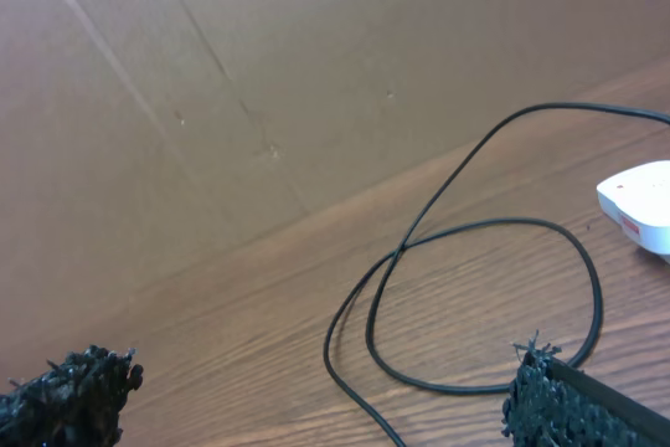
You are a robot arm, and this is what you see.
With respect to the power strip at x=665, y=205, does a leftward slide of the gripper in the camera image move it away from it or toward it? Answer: away from it
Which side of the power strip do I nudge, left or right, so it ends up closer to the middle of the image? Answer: right
